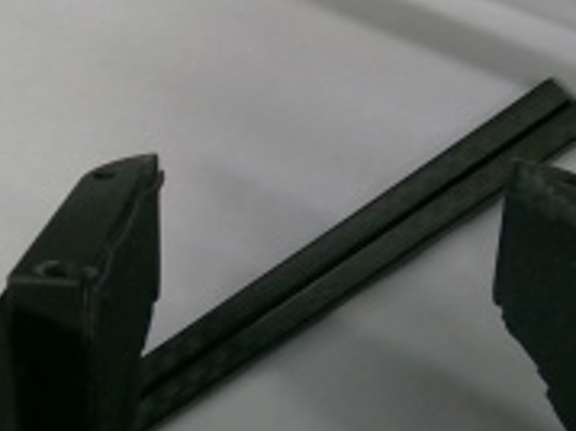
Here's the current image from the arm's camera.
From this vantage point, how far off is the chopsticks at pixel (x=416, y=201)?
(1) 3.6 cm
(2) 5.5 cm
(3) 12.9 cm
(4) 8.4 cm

3

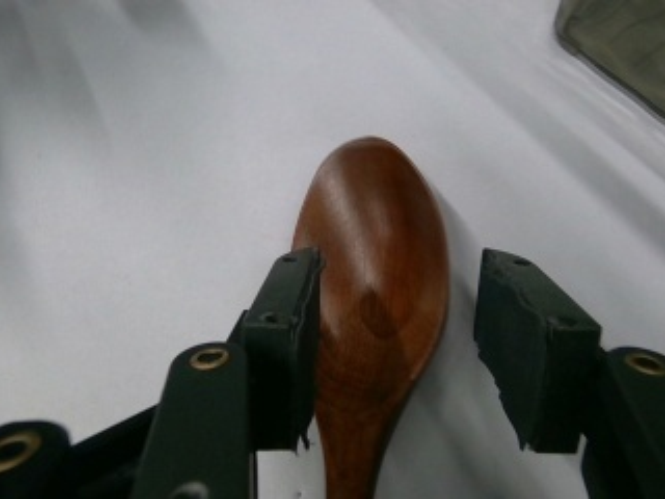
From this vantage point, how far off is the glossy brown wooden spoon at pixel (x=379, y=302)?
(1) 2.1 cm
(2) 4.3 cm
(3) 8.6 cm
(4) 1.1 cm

3

